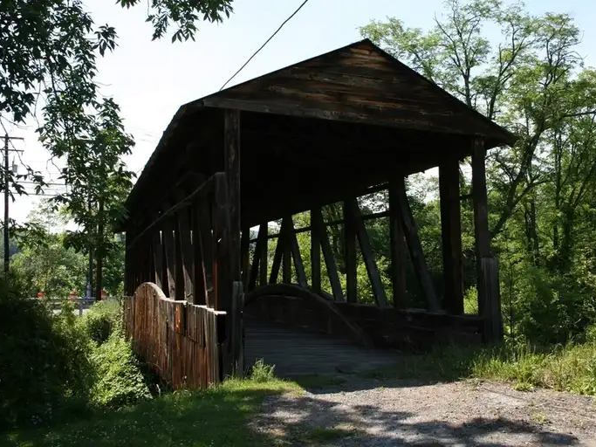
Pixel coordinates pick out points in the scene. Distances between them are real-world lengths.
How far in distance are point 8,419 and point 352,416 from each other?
4665 mm

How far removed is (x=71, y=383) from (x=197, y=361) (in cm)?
256

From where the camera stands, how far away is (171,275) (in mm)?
11111

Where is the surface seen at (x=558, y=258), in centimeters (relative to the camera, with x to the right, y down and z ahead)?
(850, 116, 2049)

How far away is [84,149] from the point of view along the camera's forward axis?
7408 millimetres

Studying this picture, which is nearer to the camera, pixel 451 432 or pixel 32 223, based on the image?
pixel 451 432

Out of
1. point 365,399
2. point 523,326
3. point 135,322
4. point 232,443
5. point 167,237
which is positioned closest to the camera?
point 232,443

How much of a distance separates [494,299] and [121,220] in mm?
4829

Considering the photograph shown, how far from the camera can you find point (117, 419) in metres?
6.37

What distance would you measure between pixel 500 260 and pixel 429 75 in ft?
24.3

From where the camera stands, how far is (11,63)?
6.67m

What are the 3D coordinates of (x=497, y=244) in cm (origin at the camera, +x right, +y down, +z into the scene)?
(734, 75, 2303)

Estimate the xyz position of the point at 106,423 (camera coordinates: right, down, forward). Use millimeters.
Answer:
(-1908, 1991, 6232)

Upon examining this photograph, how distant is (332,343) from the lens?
10.8 m

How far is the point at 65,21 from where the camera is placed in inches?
293

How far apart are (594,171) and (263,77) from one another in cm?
1976

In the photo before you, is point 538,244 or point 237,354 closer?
point 237,354

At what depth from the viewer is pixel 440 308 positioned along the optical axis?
936 centimetres

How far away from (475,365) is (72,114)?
18.0 feet

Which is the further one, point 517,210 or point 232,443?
point 517,210

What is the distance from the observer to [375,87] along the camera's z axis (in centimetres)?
845

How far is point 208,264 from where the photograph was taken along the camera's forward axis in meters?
8.69

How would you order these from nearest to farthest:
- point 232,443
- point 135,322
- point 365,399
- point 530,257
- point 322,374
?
point 232,443
point 365,399
point 322,374
point 135,322
point 530,257
